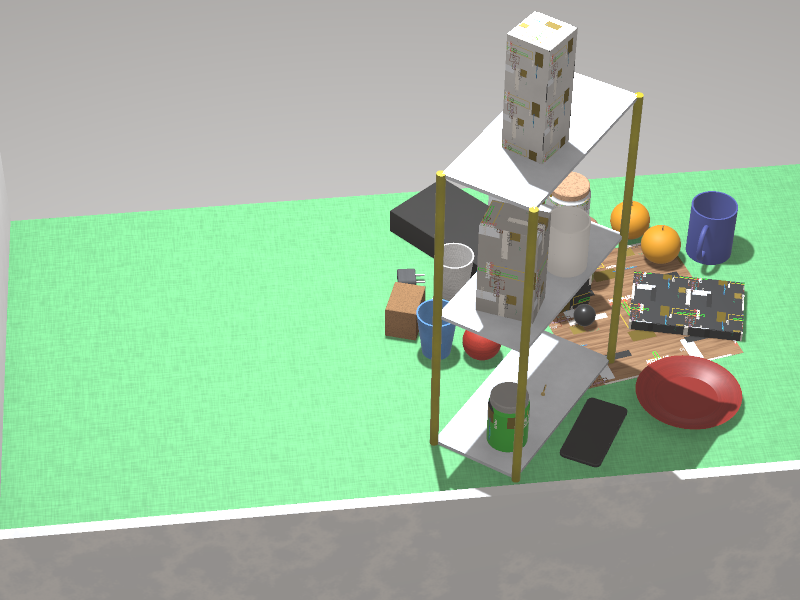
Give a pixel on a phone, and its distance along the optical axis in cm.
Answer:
[593, 432], 330.6 cm

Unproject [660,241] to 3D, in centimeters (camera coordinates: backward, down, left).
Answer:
(-360.1, -10.7, -47.8)

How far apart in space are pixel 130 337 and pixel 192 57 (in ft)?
7.005

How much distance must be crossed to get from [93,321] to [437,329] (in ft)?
2.394

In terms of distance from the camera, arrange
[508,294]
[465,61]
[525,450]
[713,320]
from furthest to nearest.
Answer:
[465,61] → [713,320] → [525,450] → [508,294]

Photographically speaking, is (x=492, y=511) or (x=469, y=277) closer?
(x=492, y=511)

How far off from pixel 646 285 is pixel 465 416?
47.0 cm

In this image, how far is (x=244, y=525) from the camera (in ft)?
9.928

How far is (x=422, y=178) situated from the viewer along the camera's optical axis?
16.673 ft

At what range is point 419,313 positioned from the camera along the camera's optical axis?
3421mm

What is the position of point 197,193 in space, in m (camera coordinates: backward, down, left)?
(-5.029, -0.273, 0.519)

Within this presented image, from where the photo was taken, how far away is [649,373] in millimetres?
3405

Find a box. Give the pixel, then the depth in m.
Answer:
(403, 310), 3.451 m

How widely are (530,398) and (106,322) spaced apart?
2.544 feet

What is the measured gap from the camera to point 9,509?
3177 millimetres

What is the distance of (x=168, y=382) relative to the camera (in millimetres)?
3401

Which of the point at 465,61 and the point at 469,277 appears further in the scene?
the point at 465,61

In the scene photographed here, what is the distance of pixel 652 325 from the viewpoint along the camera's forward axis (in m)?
3.498

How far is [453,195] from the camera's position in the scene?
3716 mm
